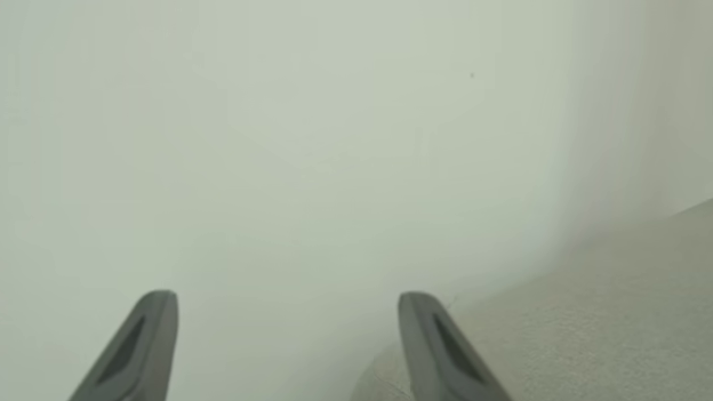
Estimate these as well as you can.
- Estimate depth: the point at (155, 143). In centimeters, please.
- It's 65.2 cm away.
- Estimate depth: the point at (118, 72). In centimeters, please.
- It's 61.2 cm away.
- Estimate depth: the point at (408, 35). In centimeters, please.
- It's 85.8 cm away.
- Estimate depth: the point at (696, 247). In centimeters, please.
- It's 78.0 cm away.
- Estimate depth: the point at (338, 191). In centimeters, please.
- It's 83.2 cm away.
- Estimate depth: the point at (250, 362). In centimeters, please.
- It's 78.7 cm away.
